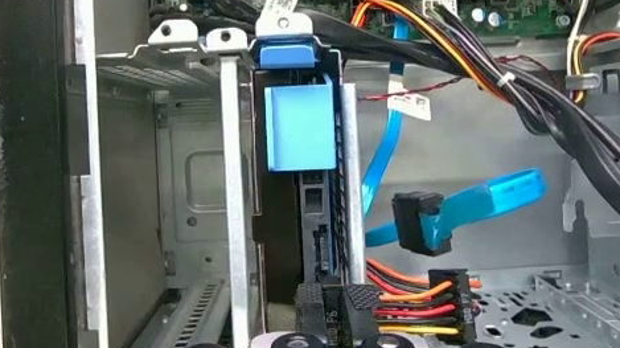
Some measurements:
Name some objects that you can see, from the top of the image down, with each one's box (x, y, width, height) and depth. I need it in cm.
1. blue plastic drive caddy: [264, 83, 73, 89], 16.1 cm
2. black power connector: [428, 270, 49, 74], 17.1 cm

